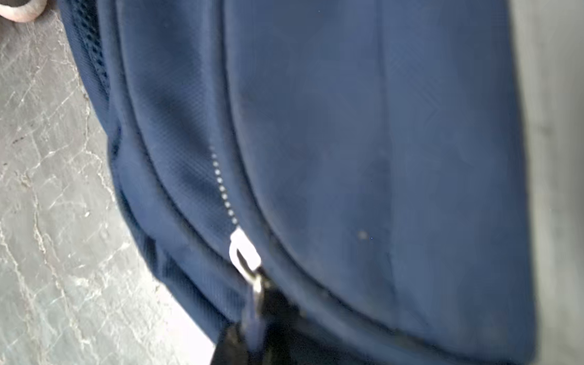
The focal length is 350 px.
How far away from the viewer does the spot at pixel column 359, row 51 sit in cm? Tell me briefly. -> About 6.2 centimeters from the camera.
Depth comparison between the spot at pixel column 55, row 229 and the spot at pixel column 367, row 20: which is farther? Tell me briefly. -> The spot at pixel column 55, row 229 is further.
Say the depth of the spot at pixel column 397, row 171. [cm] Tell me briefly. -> About 6.4 centimeters from the camera.
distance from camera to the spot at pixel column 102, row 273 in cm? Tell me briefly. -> The depth is 20.5 centimeters.
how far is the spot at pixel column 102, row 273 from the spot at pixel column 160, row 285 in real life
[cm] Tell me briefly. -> Around 3.9 centimeters.
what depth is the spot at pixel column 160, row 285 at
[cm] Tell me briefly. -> Maybe 19.9 centimeters.
